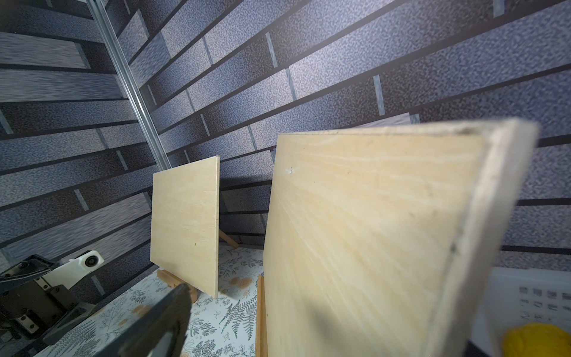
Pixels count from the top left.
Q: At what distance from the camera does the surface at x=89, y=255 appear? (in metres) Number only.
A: 0.43
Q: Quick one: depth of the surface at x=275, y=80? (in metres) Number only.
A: 0.50
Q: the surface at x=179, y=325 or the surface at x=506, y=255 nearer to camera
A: surface at x=179, y=325
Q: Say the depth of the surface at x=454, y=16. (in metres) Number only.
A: 0.32
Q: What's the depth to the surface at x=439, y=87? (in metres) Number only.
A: 0.35
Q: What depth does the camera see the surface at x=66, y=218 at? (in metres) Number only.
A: 0.63
